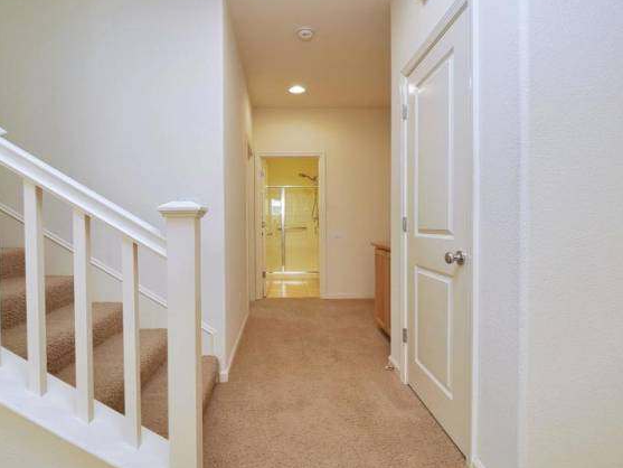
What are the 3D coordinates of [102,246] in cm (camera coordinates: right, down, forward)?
(-131, 8, 245)

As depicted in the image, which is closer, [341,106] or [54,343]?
[54,343]

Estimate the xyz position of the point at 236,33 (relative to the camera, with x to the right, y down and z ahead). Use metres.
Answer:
(-0.61, -1.63, 3.17)

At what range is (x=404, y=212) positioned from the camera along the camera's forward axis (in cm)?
242

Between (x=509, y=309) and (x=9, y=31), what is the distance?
3.11 metres

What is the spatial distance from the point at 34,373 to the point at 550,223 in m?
1.66

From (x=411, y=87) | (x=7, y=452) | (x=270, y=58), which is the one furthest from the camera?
(x=270, y=58)

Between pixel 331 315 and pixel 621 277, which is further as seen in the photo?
pixel 331 315

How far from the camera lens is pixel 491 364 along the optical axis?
146 cm

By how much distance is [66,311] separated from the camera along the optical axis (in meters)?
1.96

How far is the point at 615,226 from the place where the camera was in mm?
1291

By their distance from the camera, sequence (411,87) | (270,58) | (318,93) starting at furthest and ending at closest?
(318,93) > (270,58) > (411,87)

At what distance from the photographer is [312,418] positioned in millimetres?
2006

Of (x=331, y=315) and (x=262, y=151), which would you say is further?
(x=262, y=151)

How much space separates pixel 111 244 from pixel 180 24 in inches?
56.9

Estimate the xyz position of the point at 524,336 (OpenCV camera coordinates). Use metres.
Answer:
(0.68, 0.33, 1.29)

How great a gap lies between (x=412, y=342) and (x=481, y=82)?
1.45 metres

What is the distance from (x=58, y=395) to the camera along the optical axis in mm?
1208

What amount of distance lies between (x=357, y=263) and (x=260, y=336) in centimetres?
222

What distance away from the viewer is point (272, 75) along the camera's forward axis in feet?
13.4

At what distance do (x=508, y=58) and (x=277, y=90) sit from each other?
11.7 feet

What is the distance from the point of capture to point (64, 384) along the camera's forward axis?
50.0 inches

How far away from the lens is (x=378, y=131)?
5340 mm
